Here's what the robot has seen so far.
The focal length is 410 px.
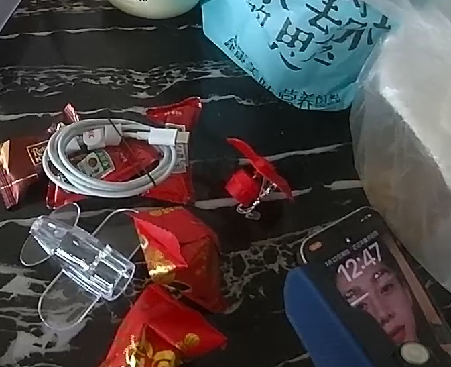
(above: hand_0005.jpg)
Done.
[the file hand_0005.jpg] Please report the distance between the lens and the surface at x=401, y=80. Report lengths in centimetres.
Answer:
21.5 cm
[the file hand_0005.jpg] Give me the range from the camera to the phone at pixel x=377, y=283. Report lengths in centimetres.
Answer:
23.7 cm
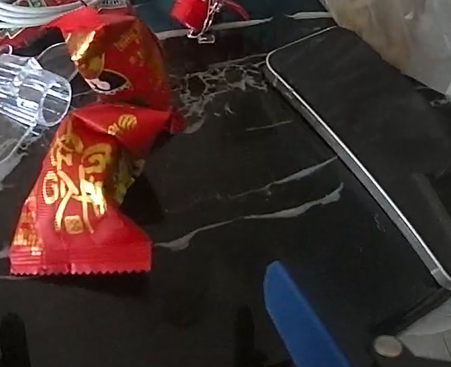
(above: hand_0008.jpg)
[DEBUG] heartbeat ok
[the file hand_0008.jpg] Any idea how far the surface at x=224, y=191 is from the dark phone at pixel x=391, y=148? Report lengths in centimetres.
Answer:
8.3 cm
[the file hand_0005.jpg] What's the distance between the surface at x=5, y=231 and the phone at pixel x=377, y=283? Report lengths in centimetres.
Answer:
22.2 cm
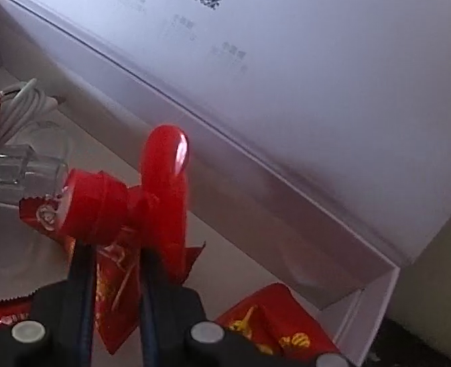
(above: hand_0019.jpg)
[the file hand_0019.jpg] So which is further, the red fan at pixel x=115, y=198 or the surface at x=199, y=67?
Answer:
the surface at x=199, y=67
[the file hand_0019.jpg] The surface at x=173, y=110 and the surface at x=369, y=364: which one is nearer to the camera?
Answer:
the surface at x=173, y=110
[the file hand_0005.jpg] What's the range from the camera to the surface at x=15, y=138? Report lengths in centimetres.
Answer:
24.4 cm
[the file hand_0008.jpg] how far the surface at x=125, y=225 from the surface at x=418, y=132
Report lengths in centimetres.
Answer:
15.1 cm
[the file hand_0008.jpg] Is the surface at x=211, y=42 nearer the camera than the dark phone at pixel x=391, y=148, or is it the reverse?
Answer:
the dark phone at pixel x=391, y=148
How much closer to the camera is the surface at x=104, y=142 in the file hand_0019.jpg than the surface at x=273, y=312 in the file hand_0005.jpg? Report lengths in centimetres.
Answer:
3.5 cm
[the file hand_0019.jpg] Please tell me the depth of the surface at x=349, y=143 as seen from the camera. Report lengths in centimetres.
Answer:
12.9 cm
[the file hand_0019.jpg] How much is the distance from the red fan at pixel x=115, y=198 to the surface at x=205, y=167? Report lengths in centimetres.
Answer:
6.5 cm
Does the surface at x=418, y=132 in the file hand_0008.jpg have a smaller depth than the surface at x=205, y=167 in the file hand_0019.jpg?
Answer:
no
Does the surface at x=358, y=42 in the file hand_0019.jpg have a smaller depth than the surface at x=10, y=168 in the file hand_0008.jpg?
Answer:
yes
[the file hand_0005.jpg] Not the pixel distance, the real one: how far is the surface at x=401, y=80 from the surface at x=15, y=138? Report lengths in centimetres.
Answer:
24.3 cm
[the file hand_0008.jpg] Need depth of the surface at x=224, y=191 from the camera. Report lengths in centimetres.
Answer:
16.7 cm
